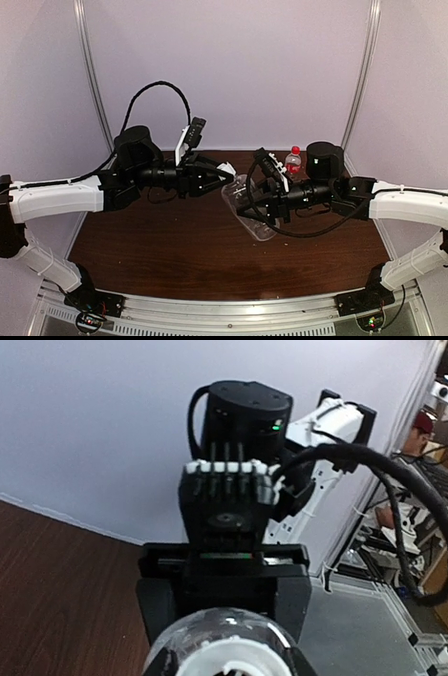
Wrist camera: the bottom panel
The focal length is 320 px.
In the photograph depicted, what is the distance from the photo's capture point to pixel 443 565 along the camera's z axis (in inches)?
99.83

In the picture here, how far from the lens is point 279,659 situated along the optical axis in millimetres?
74

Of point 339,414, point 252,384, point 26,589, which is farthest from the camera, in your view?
point 26,589

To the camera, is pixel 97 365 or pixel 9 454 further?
pixel 9 454

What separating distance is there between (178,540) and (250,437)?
598mm

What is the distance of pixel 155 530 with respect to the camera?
75.5 cm

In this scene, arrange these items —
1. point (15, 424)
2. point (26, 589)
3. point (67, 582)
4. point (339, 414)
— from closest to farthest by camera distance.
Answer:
point (339, 414) < point (26, 589) < point (67, 582) < point (15, 424)

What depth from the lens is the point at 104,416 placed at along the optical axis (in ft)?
2.086

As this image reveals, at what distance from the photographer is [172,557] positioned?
18.5 centimetres

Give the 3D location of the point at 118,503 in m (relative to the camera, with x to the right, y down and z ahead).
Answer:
(-0.245, -0.009, 0.723)

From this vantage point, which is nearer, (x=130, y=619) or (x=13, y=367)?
(x=130, y=619)

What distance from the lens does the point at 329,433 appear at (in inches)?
14.25

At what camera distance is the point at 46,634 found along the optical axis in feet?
1.351

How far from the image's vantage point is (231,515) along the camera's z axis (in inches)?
4.90

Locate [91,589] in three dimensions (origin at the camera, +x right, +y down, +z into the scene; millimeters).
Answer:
(-238, 147, 531)

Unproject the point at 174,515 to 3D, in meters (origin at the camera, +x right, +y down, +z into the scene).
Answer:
(-0.115, 0.017, 0.741)

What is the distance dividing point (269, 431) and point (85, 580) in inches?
19.03

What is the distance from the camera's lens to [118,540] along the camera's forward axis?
69.0 cm

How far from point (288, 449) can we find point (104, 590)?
419 millimetres

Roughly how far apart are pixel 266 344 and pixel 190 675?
0.642m

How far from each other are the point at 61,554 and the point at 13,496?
281 mm

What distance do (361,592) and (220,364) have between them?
2.310ft

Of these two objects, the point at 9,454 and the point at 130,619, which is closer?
the point at 130,619
